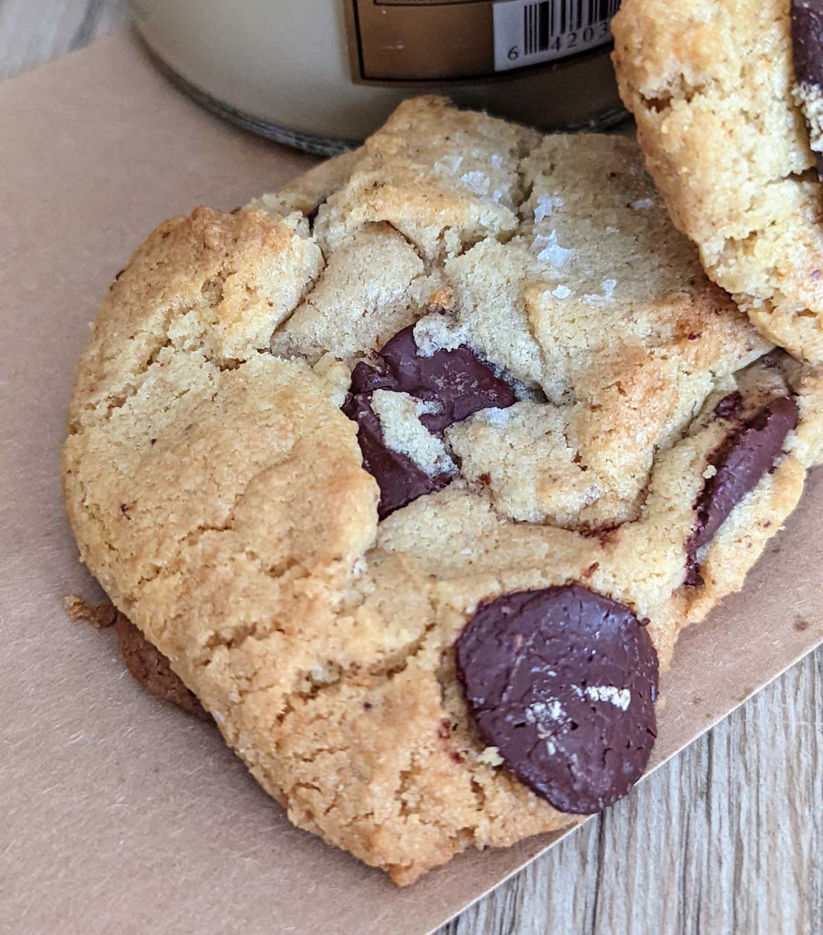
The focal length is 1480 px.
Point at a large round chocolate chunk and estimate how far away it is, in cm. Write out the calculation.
Pixel: (563, 693)
Opposite edges: (514, 594), (615, 800)
Apparent span = √((615 − 514)² + (800 − 594)²) = 229 px
Real span ≈ 2.5 cm
Distance = focal length × real span ÷ apparent span = 1480 × 2.5 ÷ 229 = 16.2 cm
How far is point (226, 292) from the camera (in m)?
0.183
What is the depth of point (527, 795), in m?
0.163
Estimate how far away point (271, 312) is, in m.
0.184
